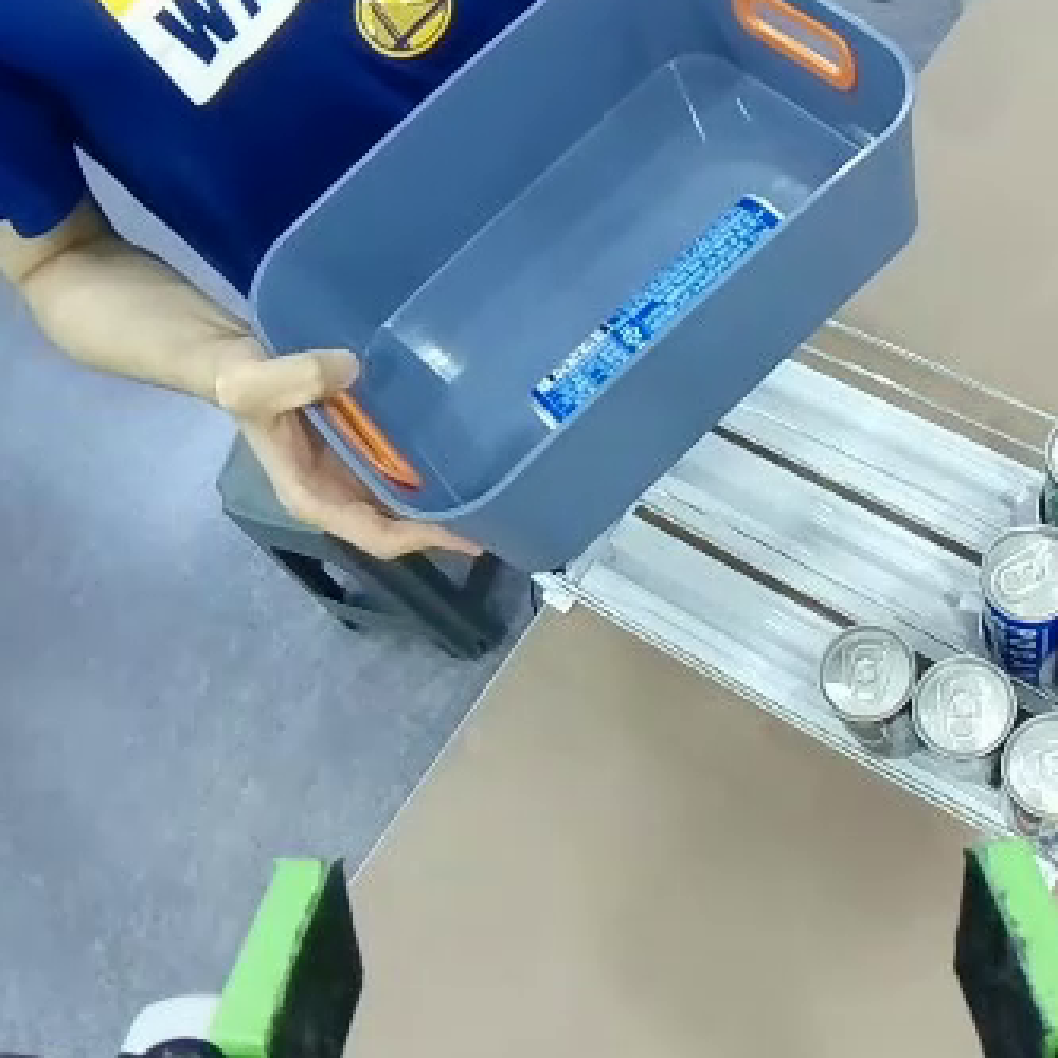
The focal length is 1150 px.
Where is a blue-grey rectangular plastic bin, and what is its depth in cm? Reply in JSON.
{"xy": [678, 84], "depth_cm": 59.5}
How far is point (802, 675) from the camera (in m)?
0.70
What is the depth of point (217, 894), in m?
1.75
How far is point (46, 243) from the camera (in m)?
0.61
